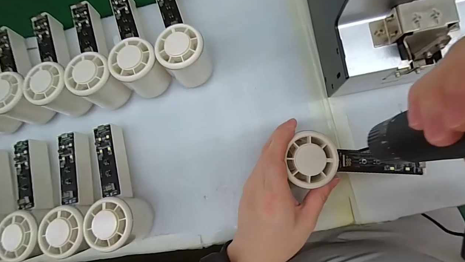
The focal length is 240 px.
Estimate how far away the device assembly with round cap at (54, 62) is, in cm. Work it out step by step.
Opposite edges: (41, 13), (79, 116)
Actual span ~ 15.2 cm
Span in pixels = sqrt((79 - 41)**2 + (116 - 13)**2) = 110 px
Depth = focal length * actual span / span in pixels = 240 * 15.2 / 110 = 33.2 cm
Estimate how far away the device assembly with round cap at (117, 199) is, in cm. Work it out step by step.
Opposite edges: (116, 125), (102, 252)
Actual span ~ 16.1 cm
Span in pixels = sqrt((116 - 102)**2 + (252 - 125)**2) = 128 px
Depth = focal length * actual span / span in pixels = 240 * 16.1 / 128 = 30.2 cm
